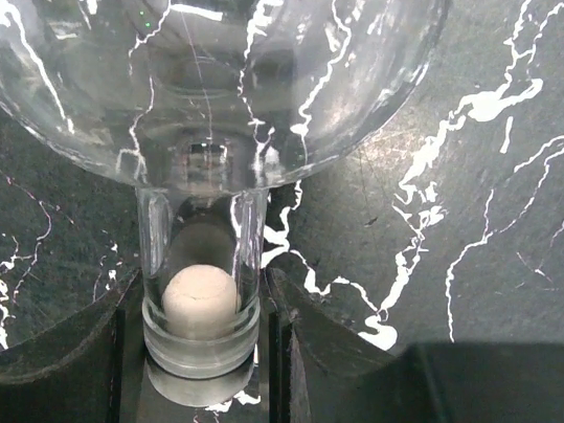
Input: Okay, how far behind point (343, 114) does point (32, 261) sit in millimeters?
Output: 71 millimeters, approximately.
Input: For the log: distance between point (343, 114) and point (32, 261) in millimeters?
Output: Best guess: 142 millimeters.
Input: depth of point (60, 191)
(Unit: millimeters)
Output: Close to 161 millimeters.
